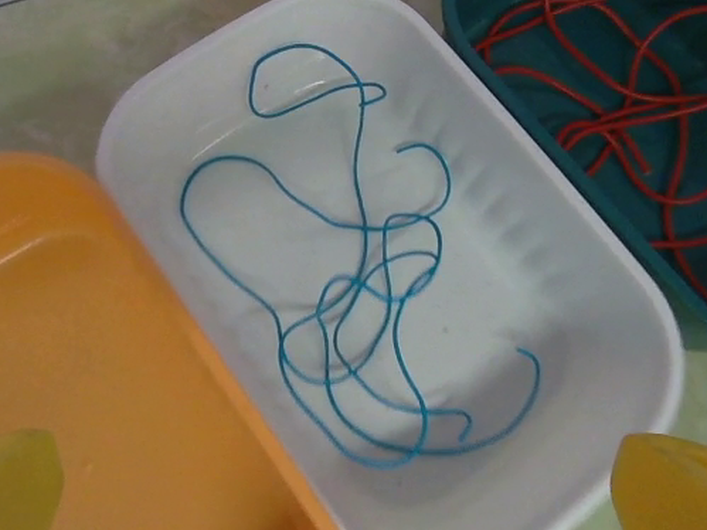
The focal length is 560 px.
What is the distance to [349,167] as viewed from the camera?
0.298 meters

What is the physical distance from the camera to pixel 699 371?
29.6 cm

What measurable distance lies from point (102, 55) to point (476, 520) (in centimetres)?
30.4

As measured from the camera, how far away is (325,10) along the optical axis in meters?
0.258

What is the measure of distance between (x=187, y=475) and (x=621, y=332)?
204 millimetres

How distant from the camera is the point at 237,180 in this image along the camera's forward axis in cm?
29.0

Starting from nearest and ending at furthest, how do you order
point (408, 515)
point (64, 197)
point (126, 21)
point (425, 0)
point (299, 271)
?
point (64, 197), point (408, 515), point (299, 271), point (126, 21), point (425, 0)

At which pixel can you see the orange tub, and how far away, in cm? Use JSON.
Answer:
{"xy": [17, 337], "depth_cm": 25.8}

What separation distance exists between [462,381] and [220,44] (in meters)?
0.196

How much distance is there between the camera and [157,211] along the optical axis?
26.8cm

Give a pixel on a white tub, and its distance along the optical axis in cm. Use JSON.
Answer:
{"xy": [159, 97], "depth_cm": 23.9}

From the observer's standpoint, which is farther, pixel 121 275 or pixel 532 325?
pixel 532 325

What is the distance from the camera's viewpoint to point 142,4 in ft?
1.029

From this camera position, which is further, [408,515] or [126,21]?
[126,21]

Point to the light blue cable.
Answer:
(336, 330)

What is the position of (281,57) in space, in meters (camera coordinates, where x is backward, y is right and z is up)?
(-0.272, -0.036, 0.103)

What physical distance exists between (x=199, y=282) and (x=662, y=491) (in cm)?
22.4

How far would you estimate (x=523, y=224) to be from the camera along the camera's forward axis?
0.901 feet

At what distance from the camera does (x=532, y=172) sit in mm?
248

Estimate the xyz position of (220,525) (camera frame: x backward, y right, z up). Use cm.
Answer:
(-24.9, -6.0, -11.7)
